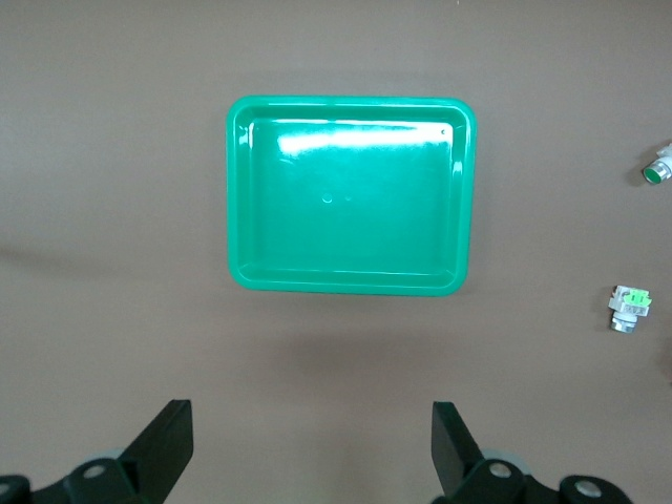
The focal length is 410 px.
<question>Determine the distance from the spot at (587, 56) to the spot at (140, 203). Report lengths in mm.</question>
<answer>roughly 652 mm</answer>
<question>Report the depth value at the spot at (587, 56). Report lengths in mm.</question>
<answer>roughly 532 mm</answer>
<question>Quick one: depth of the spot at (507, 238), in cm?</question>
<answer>roughly 57.5 cm</answer>
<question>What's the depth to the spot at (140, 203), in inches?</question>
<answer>roughly 23.5 in</answer>
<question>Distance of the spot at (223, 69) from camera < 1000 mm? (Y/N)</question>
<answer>Y</answer>
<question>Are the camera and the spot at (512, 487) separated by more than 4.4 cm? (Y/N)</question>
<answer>Y</answer>
